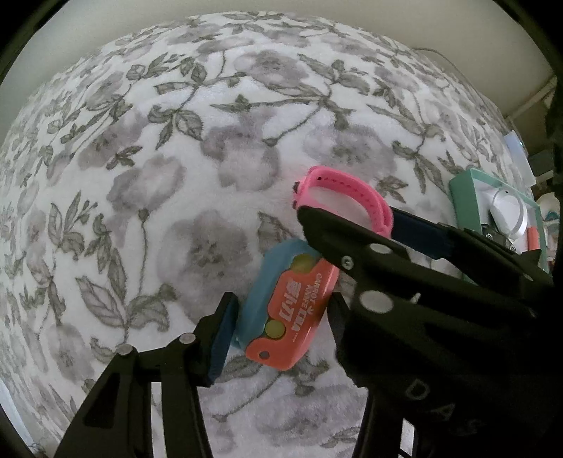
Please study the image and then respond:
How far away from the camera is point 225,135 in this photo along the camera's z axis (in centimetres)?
12.6

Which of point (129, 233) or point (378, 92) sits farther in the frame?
point (378, 92)

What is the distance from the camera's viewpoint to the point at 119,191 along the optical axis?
0.376 ft

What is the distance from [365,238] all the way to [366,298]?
30 mm

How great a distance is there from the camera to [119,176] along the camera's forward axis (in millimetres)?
116

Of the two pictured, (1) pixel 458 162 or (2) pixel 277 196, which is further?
(1) pixel 458 162

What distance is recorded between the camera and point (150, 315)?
0.10 metres

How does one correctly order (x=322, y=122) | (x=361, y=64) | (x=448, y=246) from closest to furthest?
1. (x=448, y=246)
2. (x=322, y=122)
3. (x=361, y=64)

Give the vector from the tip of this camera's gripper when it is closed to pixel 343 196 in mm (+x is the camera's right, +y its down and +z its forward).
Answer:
(40, -63, 1)

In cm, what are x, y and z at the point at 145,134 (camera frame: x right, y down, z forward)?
(-10.0, -7.9, 12.2)

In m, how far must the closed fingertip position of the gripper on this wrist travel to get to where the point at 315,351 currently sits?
0.04

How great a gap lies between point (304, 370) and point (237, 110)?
175 mm

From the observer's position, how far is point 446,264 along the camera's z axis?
0.13 m

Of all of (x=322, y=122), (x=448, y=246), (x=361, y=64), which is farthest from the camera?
(x=361, y=64)

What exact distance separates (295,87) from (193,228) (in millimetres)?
133

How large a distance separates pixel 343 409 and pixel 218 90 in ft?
0.81

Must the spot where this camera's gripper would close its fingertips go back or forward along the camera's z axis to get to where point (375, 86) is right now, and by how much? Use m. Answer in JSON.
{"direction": "forward", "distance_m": 0.019}

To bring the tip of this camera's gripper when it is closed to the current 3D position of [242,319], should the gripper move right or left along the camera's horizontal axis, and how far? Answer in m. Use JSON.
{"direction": "left", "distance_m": 0.019}

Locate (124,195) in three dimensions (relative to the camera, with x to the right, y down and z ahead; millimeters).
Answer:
(-104, -31, 115)

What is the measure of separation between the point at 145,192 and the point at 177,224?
34 mm

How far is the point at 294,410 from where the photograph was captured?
0.10 metres

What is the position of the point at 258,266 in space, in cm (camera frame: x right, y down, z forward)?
(-1.2, 1.3, 11.6)

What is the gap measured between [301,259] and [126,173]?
130 millimetres

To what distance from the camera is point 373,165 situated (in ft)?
0.44

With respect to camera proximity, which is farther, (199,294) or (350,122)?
(350,122)

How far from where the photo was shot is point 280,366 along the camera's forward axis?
9.7cm

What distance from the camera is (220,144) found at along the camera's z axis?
0.411 ft
